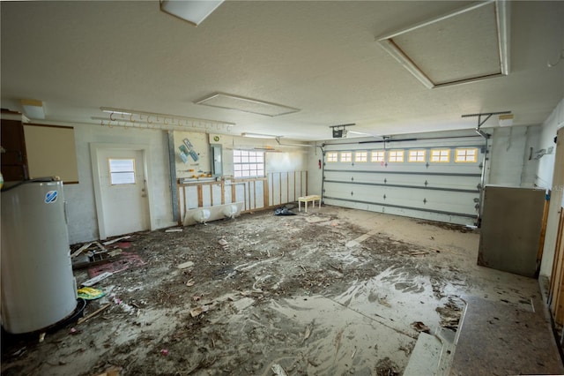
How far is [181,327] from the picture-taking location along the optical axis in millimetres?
2283

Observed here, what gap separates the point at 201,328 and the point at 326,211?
6082 mm

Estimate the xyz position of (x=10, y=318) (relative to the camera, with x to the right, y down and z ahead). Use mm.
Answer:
(-2661, 1272, 2111)

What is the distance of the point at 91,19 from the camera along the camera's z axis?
1.20m

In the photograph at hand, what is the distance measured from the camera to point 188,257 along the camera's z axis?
3.98m

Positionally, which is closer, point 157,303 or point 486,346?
point 486,346

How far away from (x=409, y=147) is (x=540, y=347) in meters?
5.83

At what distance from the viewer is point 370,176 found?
7754 mm

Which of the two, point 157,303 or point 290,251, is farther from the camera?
point 290,251

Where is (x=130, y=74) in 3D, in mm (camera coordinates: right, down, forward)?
(-1398, -1047, 1995)

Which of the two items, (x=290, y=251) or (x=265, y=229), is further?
(x=265, y=229)

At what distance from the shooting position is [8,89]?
232 centimetres

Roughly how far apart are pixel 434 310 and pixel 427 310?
71 mm

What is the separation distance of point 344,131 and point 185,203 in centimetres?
455

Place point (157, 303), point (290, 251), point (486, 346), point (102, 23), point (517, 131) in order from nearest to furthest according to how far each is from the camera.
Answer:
point (102, 23)
point (486, 346)
point (157, 303)
point (290, 251)
point (517, 131)

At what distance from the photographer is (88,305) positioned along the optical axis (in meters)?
2.65

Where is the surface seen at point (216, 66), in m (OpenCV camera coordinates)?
(-0.56, -1.03, 1.83)

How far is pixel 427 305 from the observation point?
103 inches

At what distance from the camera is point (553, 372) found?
1.71 metres

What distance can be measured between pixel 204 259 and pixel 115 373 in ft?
7.07

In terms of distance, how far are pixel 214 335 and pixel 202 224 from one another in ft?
13.8

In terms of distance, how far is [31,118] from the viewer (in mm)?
3982

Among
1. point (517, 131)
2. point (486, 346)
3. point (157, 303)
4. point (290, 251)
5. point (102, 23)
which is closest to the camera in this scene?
point (102, 23)
